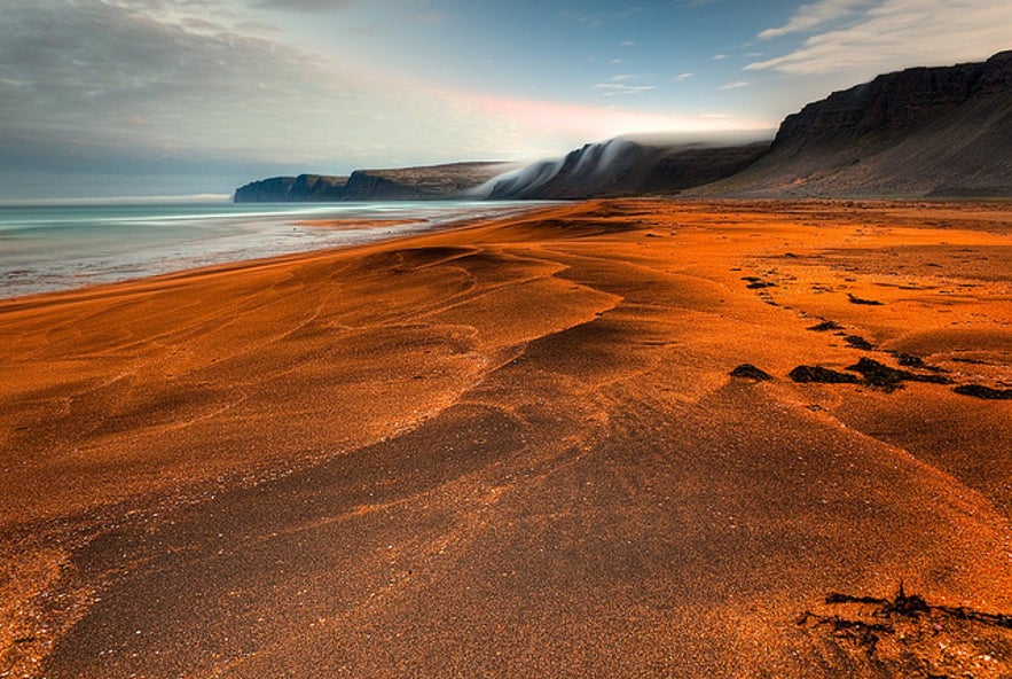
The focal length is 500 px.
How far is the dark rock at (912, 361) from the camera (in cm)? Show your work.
Endpoints: (893, 357), (926, 364)
Actual span ~ 38.5 cm
Span in the image = sqrt((926 - 893)**2 + (364 - 357)**2) = 34 px
Depth = focal length * actual span / span in the image = 500 * 38.5 / 34 = 566.2 cm
